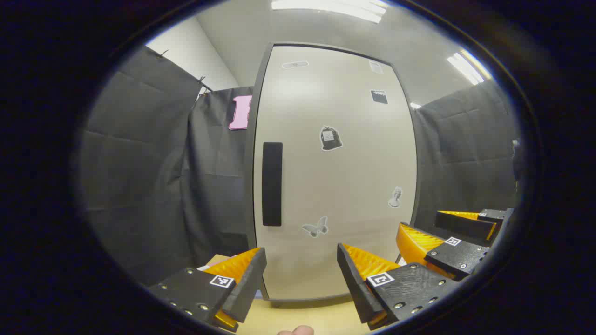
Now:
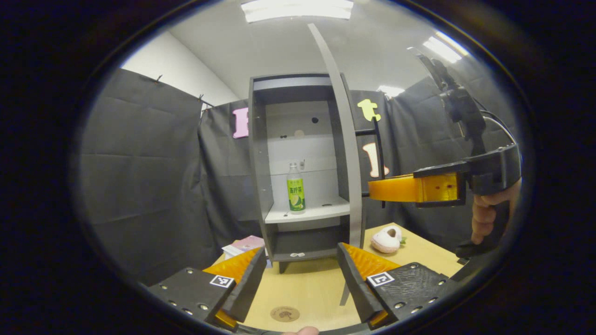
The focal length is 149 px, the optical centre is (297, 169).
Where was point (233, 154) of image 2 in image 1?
[224, 149]
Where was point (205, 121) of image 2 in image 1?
[200, 106]
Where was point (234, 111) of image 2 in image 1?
[236, 98]
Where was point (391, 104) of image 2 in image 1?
[414, 117]
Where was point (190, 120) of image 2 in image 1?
[182, 103]
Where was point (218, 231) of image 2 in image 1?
[197, 240]
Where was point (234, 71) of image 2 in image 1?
[245, 61]
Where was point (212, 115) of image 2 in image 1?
[209, 99]
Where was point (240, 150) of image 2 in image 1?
[234, 144]
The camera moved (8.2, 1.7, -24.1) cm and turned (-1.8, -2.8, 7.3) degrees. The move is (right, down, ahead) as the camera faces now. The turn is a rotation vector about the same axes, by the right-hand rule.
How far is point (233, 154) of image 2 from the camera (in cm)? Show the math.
In image 1: (224, 149)
Lens distortion: too large to triangulate
Depth ≈ 116.9 cm
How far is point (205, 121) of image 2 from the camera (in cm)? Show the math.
In image 1: (200, 106)
Lens distortion: too large to triangulate
Depth ≈ 119.7 cm
